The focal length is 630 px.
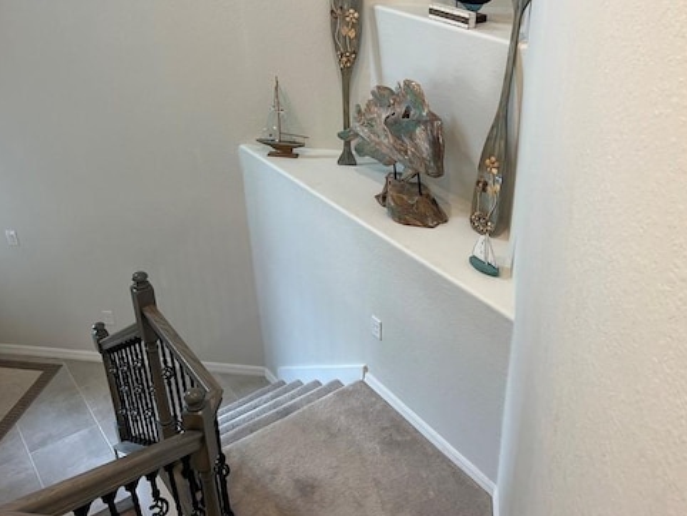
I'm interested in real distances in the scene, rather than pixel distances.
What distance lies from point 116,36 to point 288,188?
150cm

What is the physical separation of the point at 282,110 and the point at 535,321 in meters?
2.84

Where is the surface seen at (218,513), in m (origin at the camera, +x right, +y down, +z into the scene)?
(-0.42, 0.86, 2.21)

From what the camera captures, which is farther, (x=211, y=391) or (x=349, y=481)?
(x=349, y=481)

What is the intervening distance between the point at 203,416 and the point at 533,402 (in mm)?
988

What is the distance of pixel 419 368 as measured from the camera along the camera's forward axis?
3.15m

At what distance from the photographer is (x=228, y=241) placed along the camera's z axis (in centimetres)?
478

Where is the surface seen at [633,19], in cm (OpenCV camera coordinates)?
(39, -32, 82)

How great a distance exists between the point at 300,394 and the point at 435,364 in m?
1.25

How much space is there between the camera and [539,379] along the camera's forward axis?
158cm

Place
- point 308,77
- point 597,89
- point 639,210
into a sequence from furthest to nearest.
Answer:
point 308,77
point 597,89
point 639,210

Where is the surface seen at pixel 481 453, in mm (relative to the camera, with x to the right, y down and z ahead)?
(630, 892, 2892)

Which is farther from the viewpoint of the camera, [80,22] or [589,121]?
[80,22]

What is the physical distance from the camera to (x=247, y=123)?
4285 millimetres

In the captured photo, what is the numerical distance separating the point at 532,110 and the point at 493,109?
2.65 ft

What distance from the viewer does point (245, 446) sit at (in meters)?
3.19

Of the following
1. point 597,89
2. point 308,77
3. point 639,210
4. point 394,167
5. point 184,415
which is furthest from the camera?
point 308,77

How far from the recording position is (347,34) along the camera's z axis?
3790mm

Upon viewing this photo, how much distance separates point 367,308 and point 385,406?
1.77 ft

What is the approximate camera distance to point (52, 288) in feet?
17.5

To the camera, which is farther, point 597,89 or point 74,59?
point 74,59

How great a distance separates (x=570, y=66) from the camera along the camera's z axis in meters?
1.32

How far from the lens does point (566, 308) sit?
1.24 metres
